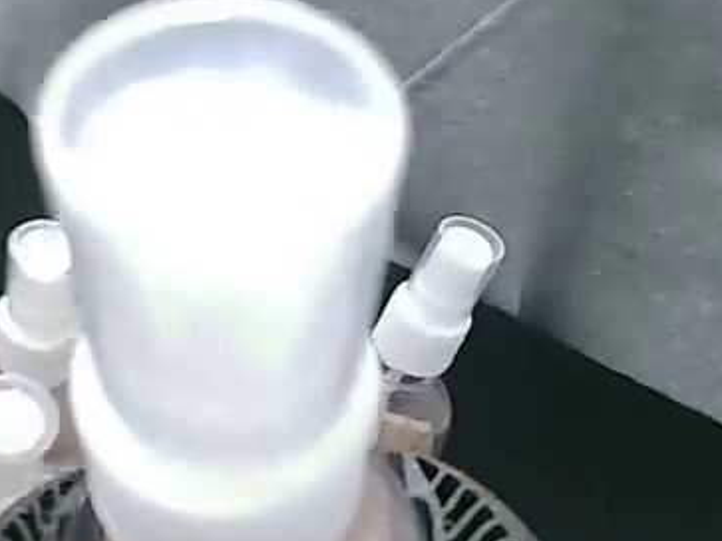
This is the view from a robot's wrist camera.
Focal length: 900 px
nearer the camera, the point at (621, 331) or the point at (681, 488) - The point at (681, 488)
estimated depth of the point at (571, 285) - 46.3 centimetres
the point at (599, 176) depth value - 43.5 centimetres
